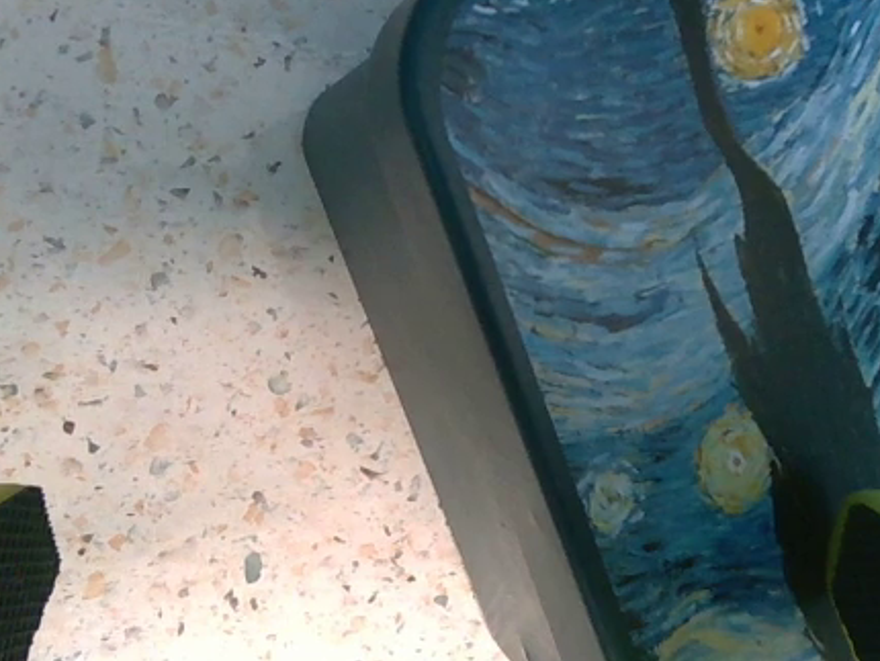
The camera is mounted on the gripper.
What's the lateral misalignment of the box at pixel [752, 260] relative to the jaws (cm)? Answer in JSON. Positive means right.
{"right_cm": 3.5}
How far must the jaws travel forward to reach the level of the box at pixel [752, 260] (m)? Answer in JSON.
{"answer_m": 0.010}
